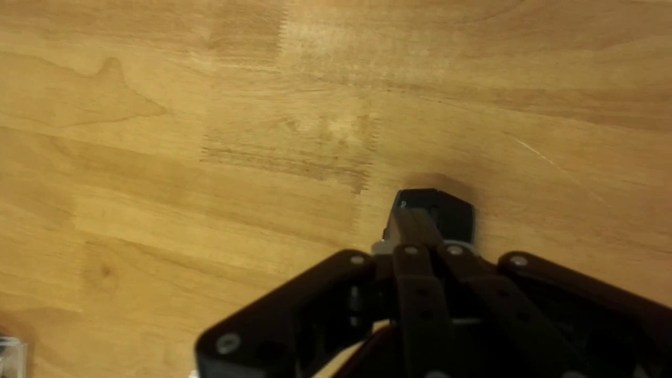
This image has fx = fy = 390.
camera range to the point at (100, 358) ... 357 millimetres.
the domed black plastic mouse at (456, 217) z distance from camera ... 254 millimetres.
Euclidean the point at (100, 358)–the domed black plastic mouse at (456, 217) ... 344 millimetres.
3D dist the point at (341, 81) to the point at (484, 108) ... 102 millimetres.
